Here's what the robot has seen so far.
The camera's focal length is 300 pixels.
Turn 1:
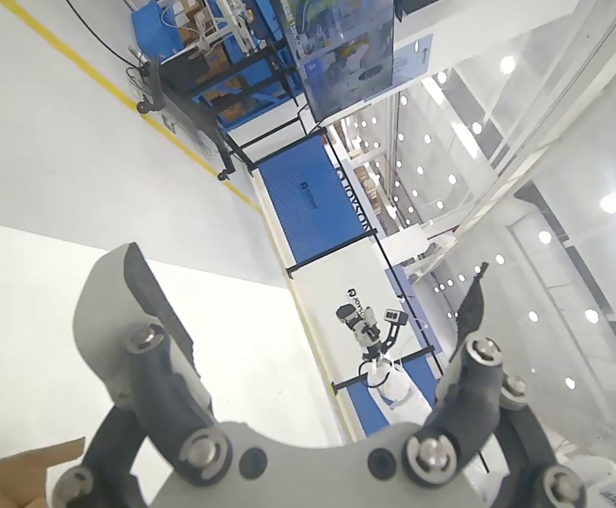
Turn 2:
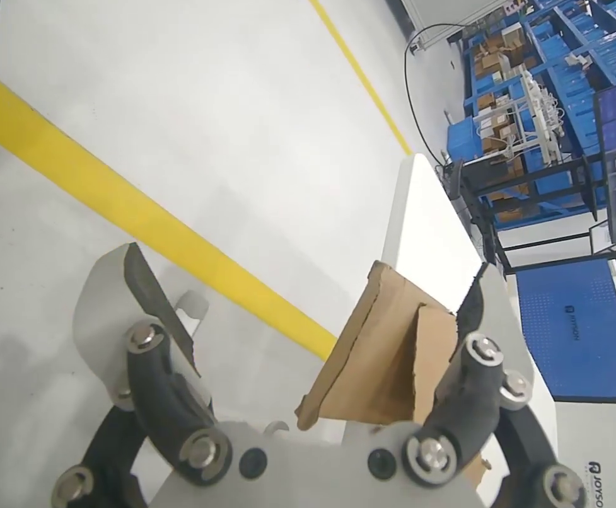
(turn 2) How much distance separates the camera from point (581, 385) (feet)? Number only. 8.3
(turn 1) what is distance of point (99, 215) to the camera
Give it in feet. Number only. 4.0
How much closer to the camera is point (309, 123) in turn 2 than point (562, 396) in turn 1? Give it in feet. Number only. 12.3
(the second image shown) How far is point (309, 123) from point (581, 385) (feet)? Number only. 10.8
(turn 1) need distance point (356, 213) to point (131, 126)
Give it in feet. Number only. 8.0
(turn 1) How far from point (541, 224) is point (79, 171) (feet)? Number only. 18.8
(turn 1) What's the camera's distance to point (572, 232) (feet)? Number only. 13.2
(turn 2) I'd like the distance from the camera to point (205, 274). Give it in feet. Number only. 2.5
